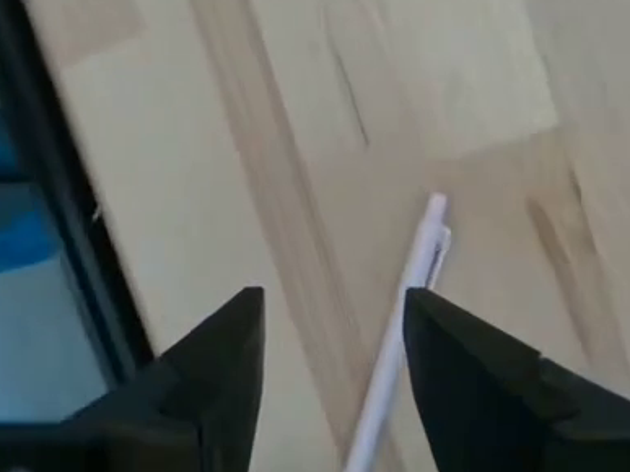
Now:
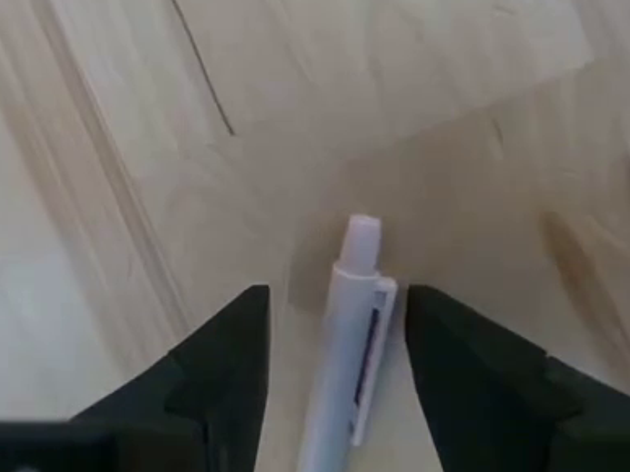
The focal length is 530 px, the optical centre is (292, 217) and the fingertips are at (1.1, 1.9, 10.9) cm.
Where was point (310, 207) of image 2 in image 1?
[406, 185]
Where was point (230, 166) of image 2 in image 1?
[364, 161]
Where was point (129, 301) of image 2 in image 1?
[295, 235]
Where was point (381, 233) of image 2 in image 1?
[446, 203]
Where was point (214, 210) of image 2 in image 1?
[352, 183]
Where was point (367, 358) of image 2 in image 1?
[430, 275]
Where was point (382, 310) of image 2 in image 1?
[443, 244]
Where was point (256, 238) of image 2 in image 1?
[375, 200]
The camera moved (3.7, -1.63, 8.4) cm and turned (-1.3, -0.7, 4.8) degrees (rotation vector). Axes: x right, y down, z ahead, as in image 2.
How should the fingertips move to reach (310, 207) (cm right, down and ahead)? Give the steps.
Same point in image 1: (406, 185)
Lens distortion: small
Corrected for the turn = (406, 185) rotated by (1.3, 0.7, -4.8) degrees = (409, 163)
Parallax in x = 409 − 310 = 99 px
Pixels from centre = 409 − 292 = 117 px
Depth = (focal length × move right − pixels from centre × move ahead) / parallax = (530 × 3.7 − 117 × 8.4) / 99 = (1961 − 982.8) / 99 = 978.2 / 99 = 9.9 cm
Right of the camera = (x − centre x) × depth / focal length = (310 − 292) × 9.9 / 530 = 0.3 cm
Down from the camera = (y − centre y) × depth / focal length = (207 − 217) × 9.9 / 530 = -0.2 cm
From the fingertips = (right, down, depth) − fingertips = (0.3, -0.2, 9.9) − (1.1, 1.9, 10.9) = (-0.8, -2.1, -1.0) cm
Between the fingers? no
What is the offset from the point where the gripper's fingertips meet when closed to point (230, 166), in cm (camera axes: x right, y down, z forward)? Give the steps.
Same point in image 1: (364, 161)
Lens distortion: small
Corrected for the turn = (364, 161) rotated by (1.3, 0.7, -4.8) degrees = (365, 143)
Parallax in x = 365 − 230 = 135 px
Pixels from centre = 365 − 292 = 73 px
Depth = (focal length × move right − pixels from centre × move ahead) / parallax = (530 × 3.7 − 73 × 8.4) / 135 = (1961 − 613.2) / 135 = 1347.8 / 135 = 10.0 cm
Right of the camera = (x − centre x) × depth / focal length = (230 − 292) × 10.0 / 530 = -1.2 cm
Down from the camera = (y − centre y) × depth / focal length = (166 − 217) × 10.0 / 530 = -1.0 cm
From the fingertips = (right, down, depth) − fingertips = (-1.2, -1.0, 10.0) − (1.1, 1.9, 10.9) = (-2.3, -2.9, -0.9) cm
Between the fingers? no
